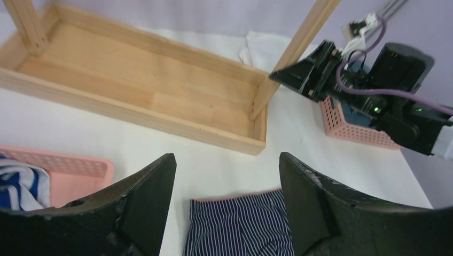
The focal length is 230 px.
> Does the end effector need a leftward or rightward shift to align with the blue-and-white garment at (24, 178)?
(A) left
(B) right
A
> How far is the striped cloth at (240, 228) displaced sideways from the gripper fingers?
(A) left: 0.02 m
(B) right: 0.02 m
B
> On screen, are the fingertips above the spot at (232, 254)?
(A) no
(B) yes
B
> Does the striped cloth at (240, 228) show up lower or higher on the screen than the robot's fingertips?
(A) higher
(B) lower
B
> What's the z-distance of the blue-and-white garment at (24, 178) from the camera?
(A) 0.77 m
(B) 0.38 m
B
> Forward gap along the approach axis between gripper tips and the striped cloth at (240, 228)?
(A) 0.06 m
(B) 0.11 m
A
